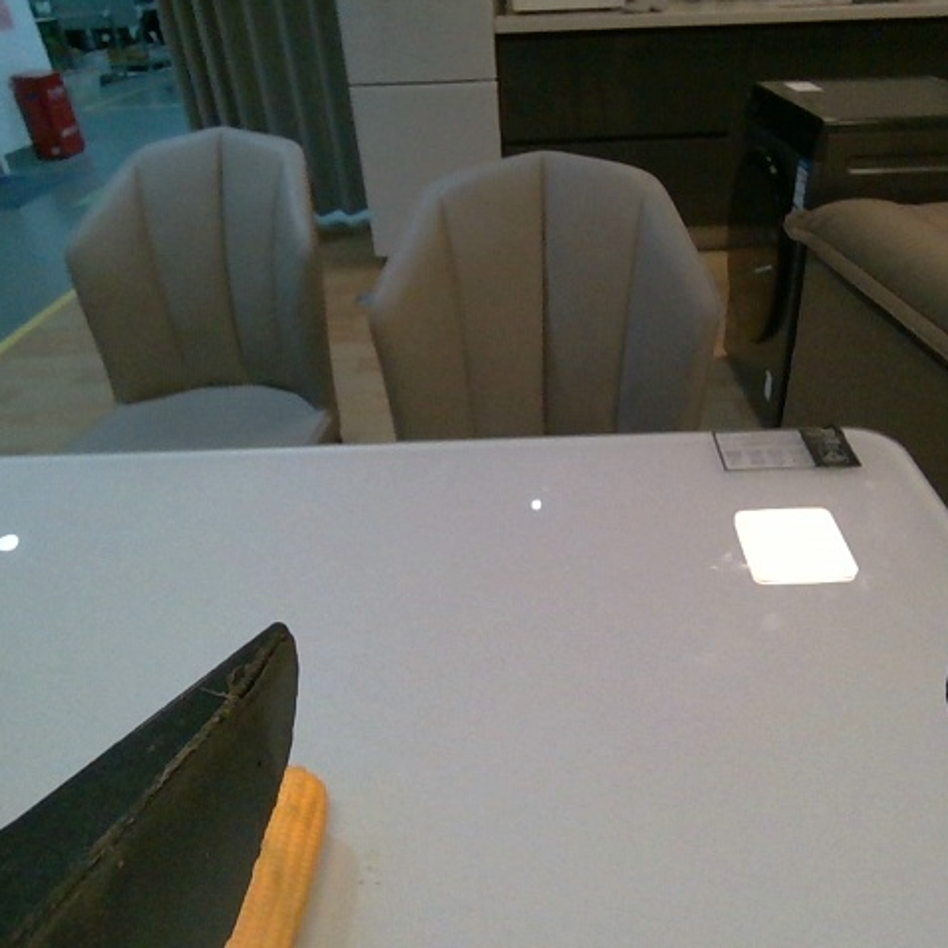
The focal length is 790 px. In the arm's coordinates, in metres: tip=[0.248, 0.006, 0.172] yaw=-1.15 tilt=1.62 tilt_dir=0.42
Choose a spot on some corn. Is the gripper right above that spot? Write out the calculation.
Corn: at (279, 869)
Going straight down, the gripper lands: below the image
Offset right in the image ~ -0.157 m
Offset up in the image ~ 0.182 m
Image right, in the arm's axes = (cos(yaw), sin(yaw)) = (cos(-1.15), sin(-1.15)) = (0.408, -0.913)
Image up, in the arm's axes = (-sin(yaw), cos(yaw)) = (0.913, 0.408)
Move = offset right * image right + offset up * image up = -0.157 * (0.408, -0.913) + 0.182 * (0.913, 0.408) = (0.102, 0.218) m
Target = tip + move = (0.248, 0.006) + (0.102, 0.218) = (0.350, 0.224) m
Distance to move = sqrt(0.102**2 + 0.218**2) = 0.241 m
Lined up (within 0.02 m)? 0.241 >= 0.02, so no
